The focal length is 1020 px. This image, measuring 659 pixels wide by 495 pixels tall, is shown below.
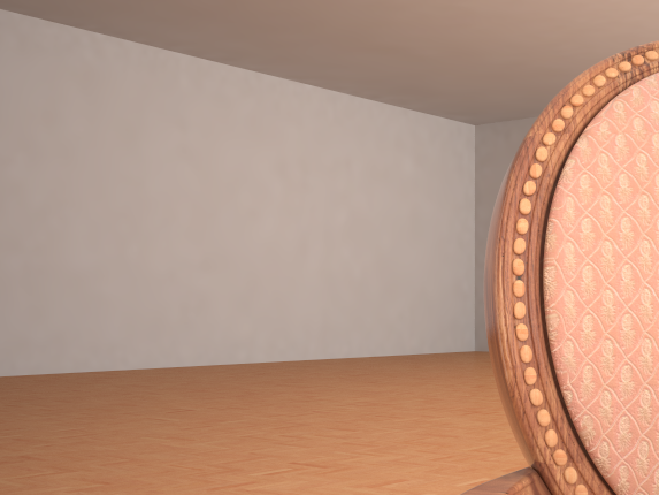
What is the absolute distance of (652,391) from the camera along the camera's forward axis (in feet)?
2.11

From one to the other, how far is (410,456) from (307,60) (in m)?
9.33

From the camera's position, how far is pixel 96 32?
1246cm

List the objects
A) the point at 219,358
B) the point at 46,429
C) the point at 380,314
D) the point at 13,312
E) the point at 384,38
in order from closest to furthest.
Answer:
the point at 46,429, the point at 13,312, the point at 384,38, the point at 219,358, the point at 380,314

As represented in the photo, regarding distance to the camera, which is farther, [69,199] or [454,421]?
[69,199]

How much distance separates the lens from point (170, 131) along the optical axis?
13194 millimetres

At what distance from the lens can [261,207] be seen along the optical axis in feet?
46.8

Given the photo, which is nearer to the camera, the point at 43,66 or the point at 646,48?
the point at 646,48

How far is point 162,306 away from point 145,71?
2.91m

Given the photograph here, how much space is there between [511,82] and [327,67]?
8.96 ft

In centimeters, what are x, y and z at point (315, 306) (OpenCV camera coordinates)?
(-20, 87, 1497)

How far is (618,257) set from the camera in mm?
656

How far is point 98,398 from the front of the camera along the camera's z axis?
844 centimetres

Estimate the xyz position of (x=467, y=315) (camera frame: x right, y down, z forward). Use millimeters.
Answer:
(2424, 1200, 17764)

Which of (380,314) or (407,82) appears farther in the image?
(380,314)

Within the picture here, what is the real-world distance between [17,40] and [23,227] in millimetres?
2056

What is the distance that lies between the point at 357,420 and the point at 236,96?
8.15 metres

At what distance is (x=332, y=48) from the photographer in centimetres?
1301

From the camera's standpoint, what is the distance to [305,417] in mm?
6887

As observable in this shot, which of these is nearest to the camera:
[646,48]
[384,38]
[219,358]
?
[646,48]

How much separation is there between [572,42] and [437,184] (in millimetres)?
5139

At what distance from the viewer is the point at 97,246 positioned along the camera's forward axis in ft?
40.4

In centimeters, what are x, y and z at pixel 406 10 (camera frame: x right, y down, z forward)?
(85, -258, 1132)
